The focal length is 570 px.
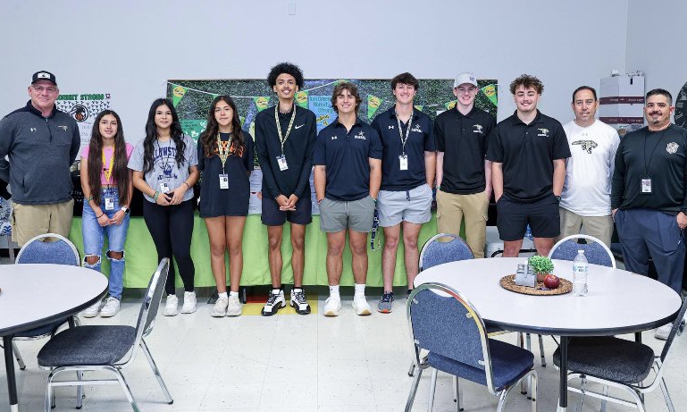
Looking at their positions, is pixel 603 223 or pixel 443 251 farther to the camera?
pixel 603 223

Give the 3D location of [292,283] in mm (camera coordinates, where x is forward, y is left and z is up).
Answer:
(4730, 426, -650)

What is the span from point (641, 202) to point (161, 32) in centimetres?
497

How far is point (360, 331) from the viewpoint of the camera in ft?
13.2

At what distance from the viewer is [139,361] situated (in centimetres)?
352

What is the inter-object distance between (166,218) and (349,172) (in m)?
1.43

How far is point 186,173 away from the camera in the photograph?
4.26 m

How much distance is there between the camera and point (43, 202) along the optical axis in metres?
4.11

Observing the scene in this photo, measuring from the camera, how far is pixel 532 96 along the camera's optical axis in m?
3.89

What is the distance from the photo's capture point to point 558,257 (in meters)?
3.27

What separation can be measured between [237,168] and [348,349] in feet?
5.17

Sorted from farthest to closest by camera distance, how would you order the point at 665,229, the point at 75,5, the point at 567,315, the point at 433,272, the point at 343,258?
the point at 75,5
the point at 343,258
the point at 665,229
the point at 433,272
the point at 567,315

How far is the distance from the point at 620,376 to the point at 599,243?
42.9 inches

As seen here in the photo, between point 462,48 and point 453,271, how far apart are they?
4023mm

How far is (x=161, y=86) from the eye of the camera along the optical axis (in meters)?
6.17

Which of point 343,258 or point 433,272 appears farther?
point 343,258

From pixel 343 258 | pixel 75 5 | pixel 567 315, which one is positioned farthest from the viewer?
pixel 75 5

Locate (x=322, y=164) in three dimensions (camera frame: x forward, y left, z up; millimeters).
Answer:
(4263, 162, 309)

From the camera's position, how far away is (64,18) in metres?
6.14

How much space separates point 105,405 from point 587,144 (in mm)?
3510

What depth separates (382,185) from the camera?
14.2 feet

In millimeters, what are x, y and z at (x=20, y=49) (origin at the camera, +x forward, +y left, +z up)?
(6202, 3531, 1711)

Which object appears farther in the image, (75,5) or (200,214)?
(75,5)
